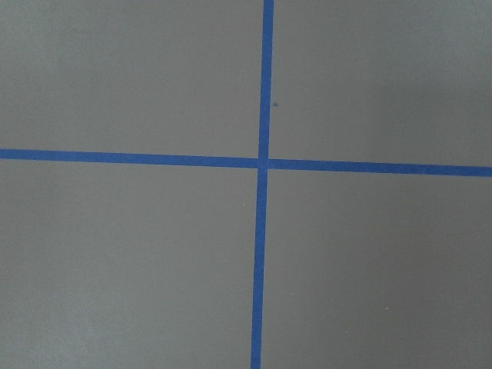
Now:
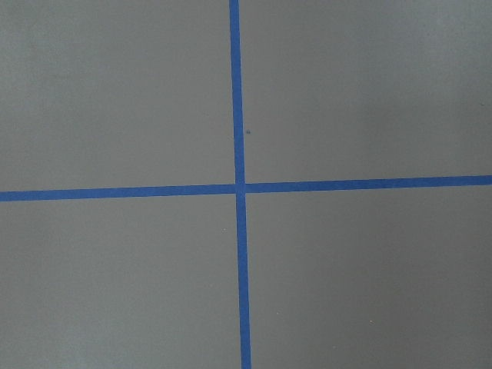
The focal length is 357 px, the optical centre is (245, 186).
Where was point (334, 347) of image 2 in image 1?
[346, 331]
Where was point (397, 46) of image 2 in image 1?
[440, 23]
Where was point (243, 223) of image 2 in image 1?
[263, 199]
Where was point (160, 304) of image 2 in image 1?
[172, 275]
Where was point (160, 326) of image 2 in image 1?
[171, 297]
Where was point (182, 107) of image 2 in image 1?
[208, 73]
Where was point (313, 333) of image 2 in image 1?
[326, 315]
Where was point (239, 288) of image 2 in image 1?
[254, 265]
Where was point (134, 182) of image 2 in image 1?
[152, 149]
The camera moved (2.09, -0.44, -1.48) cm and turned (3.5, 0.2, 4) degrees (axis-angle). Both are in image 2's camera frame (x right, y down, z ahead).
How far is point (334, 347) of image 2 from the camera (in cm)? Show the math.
Same point in image 1: (346, 331)
Lens distortion: small
Corrected for the turn = (346, 331) rotated by (-3.5, -0.2, -4) degrees = (358, 349)
Disparity in x = 358 - 334 = 24 px
Pixels from centre = 358 - 245 = 113 px
Depth = (focal length * move right - pixels from centre * move ahead) / disparity = (357 * 2.09 - 113 * (-1.48)) / 24 = (746.13 - (-167.24)) / 24 = 913.37 / 24 = 38.1 cm
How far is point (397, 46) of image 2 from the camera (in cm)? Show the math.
Same point in image 1: (440, 23)
Lens distortion: small
Corrected for the turn = (440, 23) rotated by (-3.5, -0.2, -4) degrees = (423, 36)
Disparity in x = 423 - 397 = 26 px
Pixels from centre = 423 - 245 = 178 px
Depth = (focal length * move right - pixels from centre * move ahead) / disparity = (357 * 2.09 - 178 * (-1.48)) / 26 = (746.13 - (-263.44)) / 26 = 1009.57 / 26 = 38.8 cm
